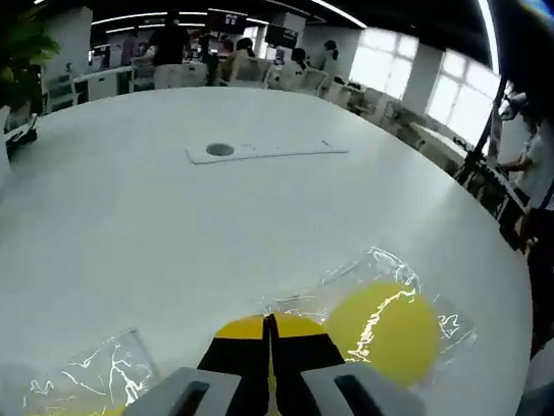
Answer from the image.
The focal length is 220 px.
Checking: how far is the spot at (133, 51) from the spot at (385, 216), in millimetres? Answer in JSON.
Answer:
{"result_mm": 4798}
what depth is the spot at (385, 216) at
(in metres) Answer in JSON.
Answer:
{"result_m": 0.252}
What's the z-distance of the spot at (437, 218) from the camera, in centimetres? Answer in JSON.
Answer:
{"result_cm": 28.9}
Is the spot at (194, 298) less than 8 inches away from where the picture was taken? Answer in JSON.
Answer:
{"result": true}
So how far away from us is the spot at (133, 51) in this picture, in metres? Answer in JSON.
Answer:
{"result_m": 2.615}
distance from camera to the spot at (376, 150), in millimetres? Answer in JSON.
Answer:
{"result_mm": 472}
